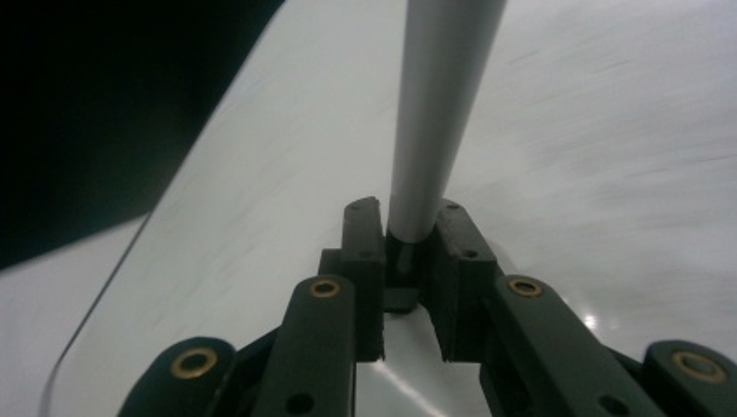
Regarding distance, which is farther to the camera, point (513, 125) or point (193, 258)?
point (193, 258)

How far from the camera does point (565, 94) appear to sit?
115mm

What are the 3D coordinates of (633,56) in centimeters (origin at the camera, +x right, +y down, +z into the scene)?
(7.7, -4.4, 10.9)

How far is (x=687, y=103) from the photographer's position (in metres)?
0.097

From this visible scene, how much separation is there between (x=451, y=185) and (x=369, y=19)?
10.1 centimetres

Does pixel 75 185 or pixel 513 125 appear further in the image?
pixel 75 185

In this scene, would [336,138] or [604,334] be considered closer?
[604,334]

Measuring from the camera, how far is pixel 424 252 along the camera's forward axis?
3.47 inches

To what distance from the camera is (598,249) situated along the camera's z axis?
0.095 metres

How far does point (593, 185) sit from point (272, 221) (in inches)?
4.72

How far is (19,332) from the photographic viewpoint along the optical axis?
0.294 metres

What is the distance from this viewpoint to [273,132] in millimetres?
185

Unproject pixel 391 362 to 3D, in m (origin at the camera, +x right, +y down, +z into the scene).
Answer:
(0.007, 0.046, 0.113)

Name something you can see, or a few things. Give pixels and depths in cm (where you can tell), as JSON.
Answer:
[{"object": "blurred whiteboard", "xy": [607, 174], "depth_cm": 10.1}, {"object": "marker", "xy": [438, 105]}]

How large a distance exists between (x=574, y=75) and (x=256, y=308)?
0.455 feet

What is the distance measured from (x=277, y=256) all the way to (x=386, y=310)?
71 mm

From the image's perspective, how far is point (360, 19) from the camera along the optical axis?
0.596 ft

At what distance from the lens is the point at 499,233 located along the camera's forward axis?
11.0 centimetres
